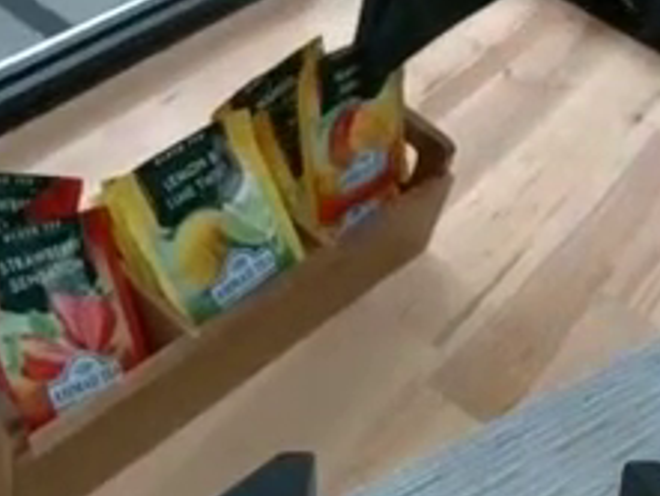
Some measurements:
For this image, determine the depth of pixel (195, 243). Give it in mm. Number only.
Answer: 378
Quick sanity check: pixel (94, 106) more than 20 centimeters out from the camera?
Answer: yes
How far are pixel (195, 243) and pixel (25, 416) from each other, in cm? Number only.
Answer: 9.3
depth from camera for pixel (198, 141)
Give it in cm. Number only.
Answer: 38.4
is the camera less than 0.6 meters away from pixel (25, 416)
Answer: yes
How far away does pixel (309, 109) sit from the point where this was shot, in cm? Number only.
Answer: 40.9
